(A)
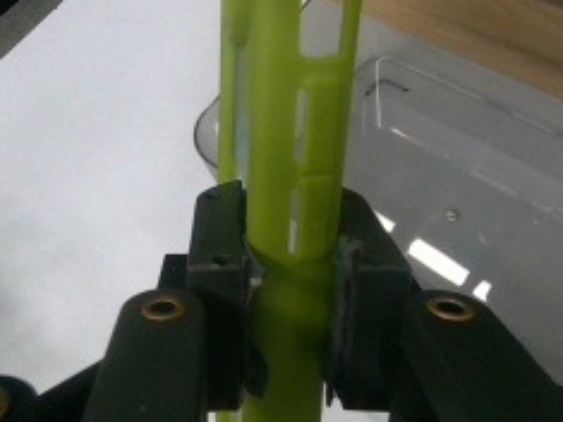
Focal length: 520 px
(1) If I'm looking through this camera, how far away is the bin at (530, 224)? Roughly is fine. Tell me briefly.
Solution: Roughly 32 centimetres from the viewpoint.
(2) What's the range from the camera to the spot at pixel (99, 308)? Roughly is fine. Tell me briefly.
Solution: 33 centimetres.
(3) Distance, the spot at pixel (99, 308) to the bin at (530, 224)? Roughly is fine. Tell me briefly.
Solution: Around 27 centimetres, point to point.
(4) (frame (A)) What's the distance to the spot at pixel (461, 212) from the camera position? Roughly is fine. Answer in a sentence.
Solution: The spot at pixel (461, 212) sits about 32 centimetres away.
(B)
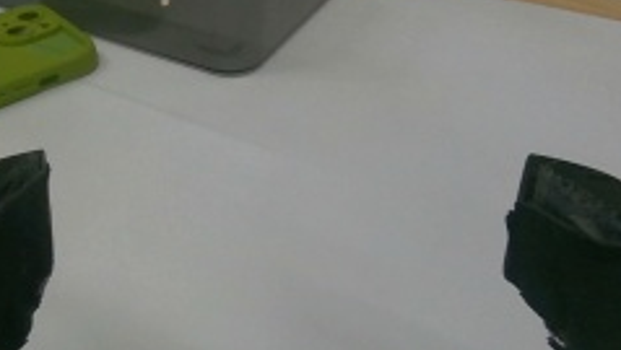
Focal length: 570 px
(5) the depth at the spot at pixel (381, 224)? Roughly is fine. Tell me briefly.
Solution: Looks like 23 centimetres.
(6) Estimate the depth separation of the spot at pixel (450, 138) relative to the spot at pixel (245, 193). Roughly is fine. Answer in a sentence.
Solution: That's about 4 centimetres.
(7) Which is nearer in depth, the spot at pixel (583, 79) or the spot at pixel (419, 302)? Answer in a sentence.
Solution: The spot at pixel (419, 302) is closer to the camera.
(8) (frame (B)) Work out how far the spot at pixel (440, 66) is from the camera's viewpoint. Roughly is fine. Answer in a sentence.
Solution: It's 32 centimetres away.
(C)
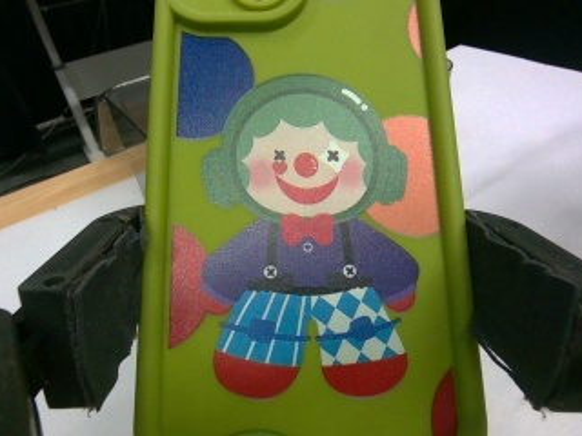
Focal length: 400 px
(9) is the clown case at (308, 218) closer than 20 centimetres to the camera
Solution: yes
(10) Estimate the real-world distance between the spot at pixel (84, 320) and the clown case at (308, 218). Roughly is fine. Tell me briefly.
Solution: 5 centimetres
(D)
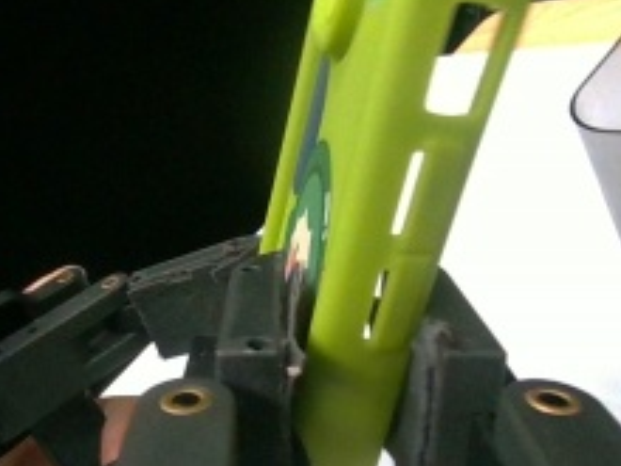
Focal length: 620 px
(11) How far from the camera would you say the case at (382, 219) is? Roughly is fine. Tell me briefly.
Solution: 7 centimetres from the camera.
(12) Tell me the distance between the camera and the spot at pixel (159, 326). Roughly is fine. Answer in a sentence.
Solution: I'd say 16 centimetres.
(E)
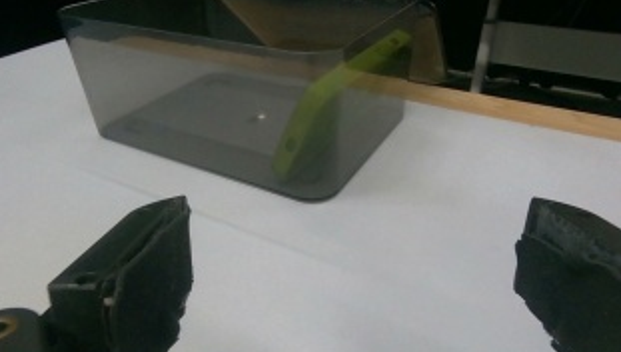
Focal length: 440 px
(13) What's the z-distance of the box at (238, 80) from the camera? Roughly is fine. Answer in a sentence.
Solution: It's 26 centimetres away.
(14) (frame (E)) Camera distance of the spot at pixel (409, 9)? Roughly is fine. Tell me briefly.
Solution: Close to 32 centimetres.
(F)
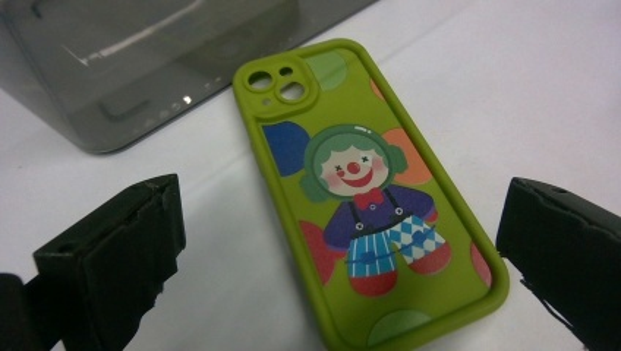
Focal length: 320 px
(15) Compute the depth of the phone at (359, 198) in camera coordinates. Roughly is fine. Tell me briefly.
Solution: 14 centimetres, roughly.
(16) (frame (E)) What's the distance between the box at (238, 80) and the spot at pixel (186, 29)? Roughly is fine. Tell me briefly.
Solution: Roughly 21 centimetres in a straight line.
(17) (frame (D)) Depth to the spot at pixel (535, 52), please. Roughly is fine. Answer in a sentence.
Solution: It's about 44 centimetres away.
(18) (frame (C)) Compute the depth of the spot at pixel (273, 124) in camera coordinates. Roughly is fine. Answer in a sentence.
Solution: I'd estimate 9 centimetres.
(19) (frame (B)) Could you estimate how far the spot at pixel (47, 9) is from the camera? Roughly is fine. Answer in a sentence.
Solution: The depth is 31 centimetres.
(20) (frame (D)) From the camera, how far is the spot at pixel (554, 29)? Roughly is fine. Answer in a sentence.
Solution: The spot at pixel (554, 29) sits about 49 centimetres away.
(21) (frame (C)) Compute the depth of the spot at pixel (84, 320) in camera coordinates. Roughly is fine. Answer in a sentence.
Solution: The depth is 6 centimetres.
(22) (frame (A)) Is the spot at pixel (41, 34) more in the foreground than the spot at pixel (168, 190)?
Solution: no
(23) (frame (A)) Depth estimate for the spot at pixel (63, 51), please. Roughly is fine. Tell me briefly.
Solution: Looks like 43 centimetres.
